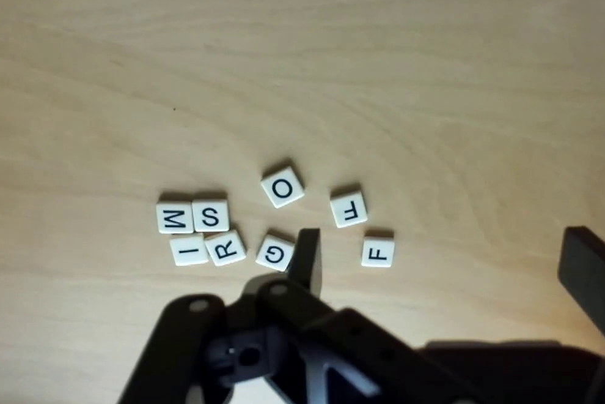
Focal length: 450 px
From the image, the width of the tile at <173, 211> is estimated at 1.9 centimetres.
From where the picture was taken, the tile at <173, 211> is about 24.7 centimetres away.
